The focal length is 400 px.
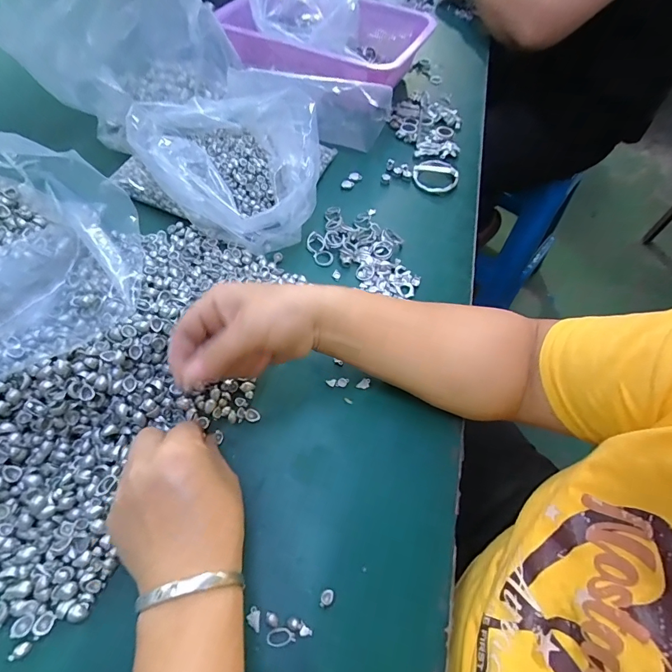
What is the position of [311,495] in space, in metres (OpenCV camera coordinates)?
(-0.019, 0.122, 0.303)

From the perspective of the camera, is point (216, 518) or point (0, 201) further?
point (0, 201)

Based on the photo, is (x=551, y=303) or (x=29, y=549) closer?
(x=29, y=549)

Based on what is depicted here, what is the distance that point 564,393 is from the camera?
0.280 meters

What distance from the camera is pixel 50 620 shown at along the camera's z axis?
249mm

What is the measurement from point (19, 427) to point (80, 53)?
0.416 meters

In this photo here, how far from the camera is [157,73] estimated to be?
523 millimetres

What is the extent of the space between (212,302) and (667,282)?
150.8cm

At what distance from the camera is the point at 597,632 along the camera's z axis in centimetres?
19.2

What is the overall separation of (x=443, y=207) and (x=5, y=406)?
475 mm

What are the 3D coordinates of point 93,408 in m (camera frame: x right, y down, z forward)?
(-0.187, 0.056, 0.304)

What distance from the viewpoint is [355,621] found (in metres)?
0.265

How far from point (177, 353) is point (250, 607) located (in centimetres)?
17.6

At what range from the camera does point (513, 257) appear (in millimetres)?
1167

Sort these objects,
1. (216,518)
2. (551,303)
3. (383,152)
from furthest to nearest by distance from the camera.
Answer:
(551,303) → (383,152) → (216,518)

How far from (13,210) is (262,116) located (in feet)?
0.901

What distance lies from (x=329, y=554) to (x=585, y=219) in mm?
1698

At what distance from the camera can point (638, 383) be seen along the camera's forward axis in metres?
0.234

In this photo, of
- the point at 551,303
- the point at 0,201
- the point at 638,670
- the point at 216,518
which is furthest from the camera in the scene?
the point at 551,303

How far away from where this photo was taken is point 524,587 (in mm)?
236

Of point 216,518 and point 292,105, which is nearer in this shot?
point 216,518

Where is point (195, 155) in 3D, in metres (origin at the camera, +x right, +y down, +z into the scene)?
(-0.156, -0.201, 0.435)

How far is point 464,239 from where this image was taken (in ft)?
1.496
